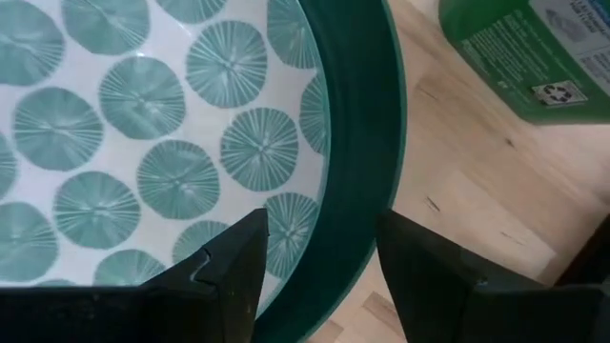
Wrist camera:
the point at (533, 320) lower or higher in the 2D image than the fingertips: lower
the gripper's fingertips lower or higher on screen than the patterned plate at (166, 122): lower
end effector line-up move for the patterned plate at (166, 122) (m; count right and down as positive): (-0.072, -0.026)
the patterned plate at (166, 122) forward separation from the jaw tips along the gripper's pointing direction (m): 0.040
